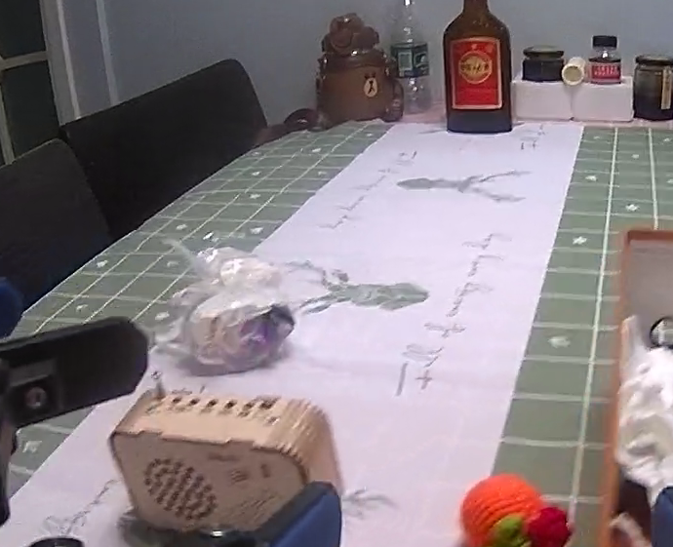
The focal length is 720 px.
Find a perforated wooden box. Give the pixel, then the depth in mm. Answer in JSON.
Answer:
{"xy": [221, 461], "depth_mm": 348}

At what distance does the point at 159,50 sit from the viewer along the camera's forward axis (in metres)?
1.378

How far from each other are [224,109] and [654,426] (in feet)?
3.014

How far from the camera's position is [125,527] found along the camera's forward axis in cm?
40.0

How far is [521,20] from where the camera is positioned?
43.85 inches

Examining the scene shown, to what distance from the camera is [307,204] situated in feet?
2.775

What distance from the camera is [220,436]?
347mm

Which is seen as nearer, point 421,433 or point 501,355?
point 421,433

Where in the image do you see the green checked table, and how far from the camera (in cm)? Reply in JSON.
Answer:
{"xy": [657, 175], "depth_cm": 81.1}

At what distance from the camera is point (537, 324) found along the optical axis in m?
0.540

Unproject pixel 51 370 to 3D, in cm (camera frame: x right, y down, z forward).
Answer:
(-6.3, 1.9, 15.0)

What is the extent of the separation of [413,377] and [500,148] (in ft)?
1.796

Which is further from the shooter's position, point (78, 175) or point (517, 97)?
point (517, 97)

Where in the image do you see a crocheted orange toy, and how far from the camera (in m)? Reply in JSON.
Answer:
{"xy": [516, 526], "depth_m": 0.314}

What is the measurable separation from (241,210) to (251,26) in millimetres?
572

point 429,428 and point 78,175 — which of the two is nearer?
point 429,428

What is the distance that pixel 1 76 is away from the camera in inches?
66.75

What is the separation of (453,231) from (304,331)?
0.218 m

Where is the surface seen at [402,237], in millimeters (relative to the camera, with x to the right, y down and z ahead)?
(65, -36, 725)

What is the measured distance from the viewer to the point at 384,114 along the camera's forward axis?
3.854ft
